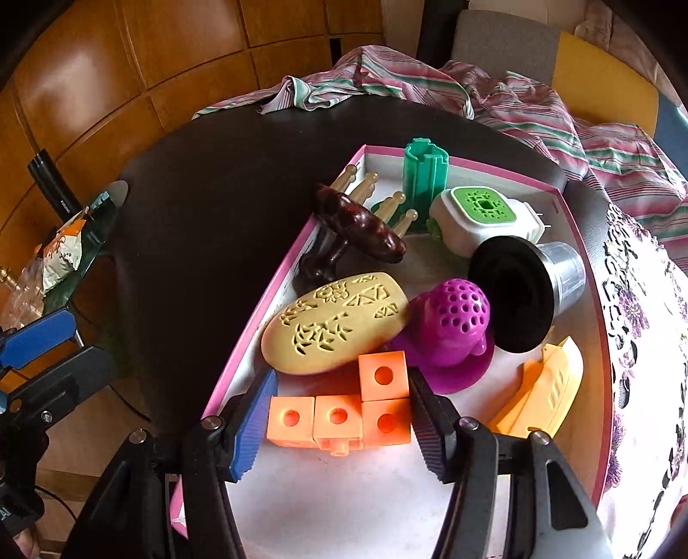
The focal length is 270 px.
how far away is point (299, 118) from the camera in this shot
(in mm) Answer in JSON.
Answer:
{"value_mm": 369}
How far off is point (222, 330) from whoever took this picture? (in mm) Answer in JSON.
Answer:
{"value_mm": 160}
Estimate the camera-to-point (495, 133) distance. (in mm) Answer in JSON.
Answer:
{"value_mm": 302}
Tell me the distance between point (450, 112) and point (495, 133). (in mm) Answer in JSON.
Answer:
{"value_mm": 96}
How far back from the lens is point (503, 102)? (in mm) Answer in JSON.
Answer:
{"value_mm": 375}
